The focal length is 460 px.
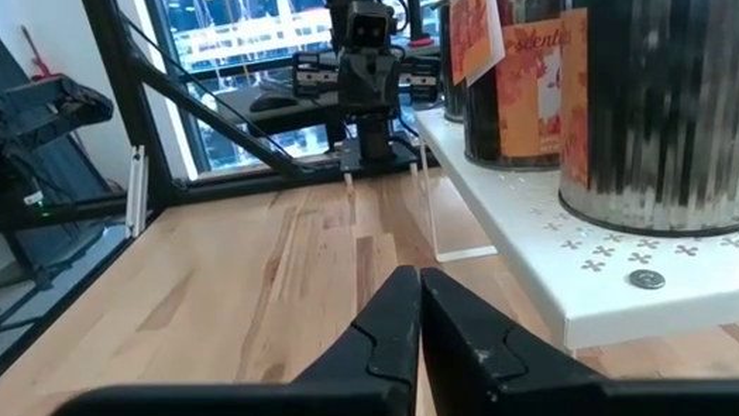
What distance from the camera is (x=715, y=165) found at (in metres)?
0.150

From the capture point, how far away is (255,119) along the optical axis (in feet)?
3.746

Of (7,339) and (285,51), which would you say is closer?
(7,339)

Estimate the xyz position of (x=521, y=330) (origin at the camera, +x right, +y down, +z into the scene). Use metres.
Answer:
(0.024, 0.019, 0.071)

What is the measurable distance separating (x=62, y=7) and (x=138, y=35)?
11.446 feet

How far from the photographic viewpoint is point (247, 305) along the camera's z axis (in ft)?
1.495

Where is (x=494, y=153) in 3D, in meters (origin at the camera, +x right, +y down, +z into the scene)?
(0.069, -0.030, 0.250)

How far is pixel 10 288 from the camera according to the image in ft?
9.034

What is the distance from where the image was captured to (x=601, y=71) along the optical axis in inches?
6.17

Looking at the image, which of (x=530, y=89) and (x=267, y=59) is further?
(x=267, y=59)

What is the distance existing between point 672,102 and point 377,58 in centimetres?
43.6

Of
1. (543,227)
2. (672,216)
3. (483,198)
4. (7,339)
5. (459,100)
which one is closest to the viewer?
(672,216)

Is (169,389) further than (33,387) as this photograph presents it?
No

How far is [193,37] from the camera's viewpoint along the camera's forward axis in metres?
3.663

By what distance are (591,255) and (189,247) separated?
551mm

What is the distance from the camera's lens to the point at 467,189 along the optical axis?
9.60 inches

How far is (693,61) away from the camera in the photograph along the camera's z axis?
138 millimetres

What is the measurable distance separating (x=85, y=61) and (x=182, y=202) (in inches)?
139.13

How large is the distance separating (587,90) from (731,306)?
8.4 cm

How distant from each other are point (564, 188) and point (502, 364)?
0.157 m

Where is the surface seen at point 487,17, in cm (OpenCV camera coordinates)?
(5.4, -8.7, 20.6)

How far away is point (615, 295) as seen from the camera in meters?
0.139

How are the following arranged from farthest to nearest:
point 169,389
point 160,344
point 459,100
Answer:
point 160,344 > point 459,100 > point 169,389
